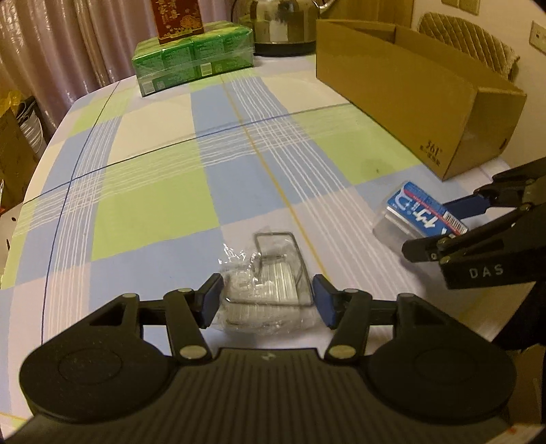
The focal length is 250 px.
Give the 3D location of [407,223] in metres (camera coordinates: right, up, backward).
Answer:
(0.108, -0.004, -0.179)

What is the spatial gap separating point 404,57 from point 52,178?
555 millimetres

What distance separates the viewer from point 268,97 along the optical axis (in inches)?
15.82

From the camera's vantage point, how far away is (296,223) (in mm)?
235

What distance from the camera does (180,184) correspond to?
0.28m

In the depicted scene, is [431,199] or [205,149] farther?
[205,149]

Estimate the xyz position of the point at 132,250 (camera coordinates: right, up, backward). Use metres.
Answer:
(-0.134, -0.031, -0.225)

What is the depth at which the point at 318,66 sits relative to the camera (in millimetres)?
423

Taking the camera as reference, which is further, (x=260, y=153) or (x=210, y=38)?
(x=210, y=38)

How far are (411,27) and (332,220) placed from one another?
41.38 inches

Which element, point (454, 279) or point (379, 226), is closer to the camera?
point (454, 279)

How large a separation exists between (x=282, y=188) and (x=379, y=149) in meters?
0.15

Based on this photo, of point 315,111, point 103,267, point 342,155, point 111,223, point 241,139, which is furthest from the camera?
point 315,111

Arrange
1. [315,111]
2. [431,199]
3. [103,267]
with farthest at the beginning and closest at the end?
[315,111], [103,267], [431,199]

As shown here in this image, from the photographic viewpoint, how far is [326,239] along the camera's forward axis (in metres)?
0.22

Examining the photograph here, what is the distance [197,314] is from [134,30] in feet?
5.13

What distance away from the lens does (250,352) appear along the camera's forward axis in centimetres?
6.2

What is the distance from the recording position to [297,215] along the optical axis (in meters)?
0.24

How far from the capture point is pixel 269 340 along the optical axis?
168 millimetres

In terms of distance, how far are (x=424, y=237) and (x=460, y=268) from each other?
0.181 feet

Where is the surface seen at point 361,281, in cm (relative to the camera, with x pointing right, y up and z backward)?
(7.5, -5.1, -19.5)

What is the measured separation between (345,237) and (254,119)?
0.23m

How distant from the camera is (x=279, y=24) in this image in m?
0.50
